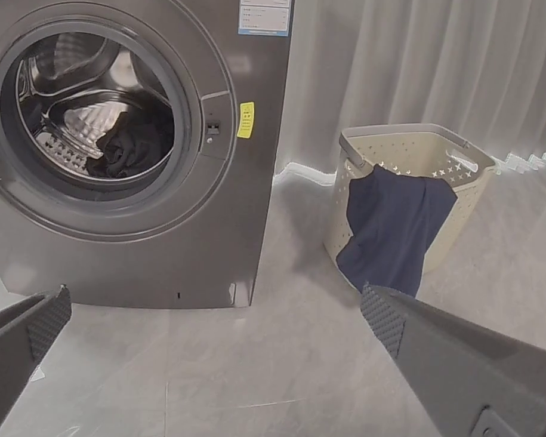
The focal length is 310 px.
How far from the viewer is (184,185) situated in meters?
0.48

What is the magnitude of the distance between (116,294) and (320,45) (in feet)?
3.17

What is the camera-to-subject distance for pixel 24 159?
40.6 cm

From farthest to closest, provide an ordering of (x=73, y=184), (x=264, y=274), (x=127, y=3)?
(x=264, y=274) → (x=73, y=184) → (x=127, y=3)

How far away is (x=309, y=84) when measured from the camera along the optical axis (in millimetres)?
1045

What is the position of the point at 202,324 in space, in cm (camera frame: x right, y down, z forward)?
(-15.2, 24.6, 70.2)

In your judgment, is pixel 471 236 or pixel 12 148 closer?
pixel 12 148

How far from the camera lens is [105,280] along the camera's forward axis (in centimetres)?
59.8

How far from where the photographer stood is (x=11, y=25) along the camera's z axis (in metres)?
0.26

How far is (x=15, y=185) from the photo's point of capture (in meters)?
0.42

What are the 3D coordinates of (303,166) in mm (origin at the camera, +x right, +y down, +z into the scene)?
(125, -206, 1253)

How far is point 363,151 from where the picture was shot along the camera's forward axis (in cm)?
82.1

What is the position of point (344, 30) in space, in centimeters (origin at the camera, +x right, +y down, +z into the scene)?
(25.6, -58.8, 88.5)

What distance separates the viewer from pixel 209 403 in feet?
1.88

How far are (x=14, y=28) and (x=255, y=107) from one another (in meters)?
0.36

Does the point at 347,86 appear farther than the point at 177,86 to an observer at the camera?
Yes

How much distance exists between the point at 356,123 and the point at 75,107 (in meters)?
0.95

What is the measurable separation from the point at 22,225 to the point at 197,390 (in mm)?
464

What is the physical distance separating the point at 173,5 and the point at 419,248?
626mm

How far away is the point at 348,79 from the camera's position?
975 mm

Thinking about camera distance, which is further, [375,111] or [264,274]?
[375,111]

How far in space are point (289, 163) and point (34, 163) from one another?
3.116 ft

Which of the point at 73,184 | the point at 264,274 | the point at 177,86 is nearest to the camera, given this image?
the point at 177,86
